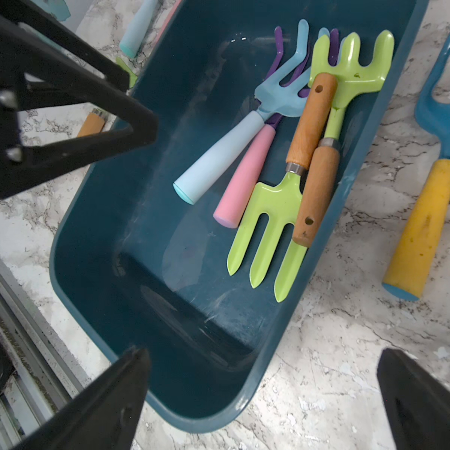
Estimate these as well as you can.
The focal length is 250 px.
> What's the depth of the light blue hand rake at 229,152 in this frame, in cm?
About 22.3 cm.
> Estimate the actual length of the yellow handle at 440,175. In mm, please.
About 102 mm.
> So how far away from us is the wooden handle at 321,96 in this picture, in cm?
About 21.3 cm.
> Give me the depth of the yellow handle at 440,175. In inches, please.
About 7.3 in.
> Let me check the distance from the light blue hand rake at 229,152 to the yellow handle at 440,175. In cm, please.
About 16.6 cm.
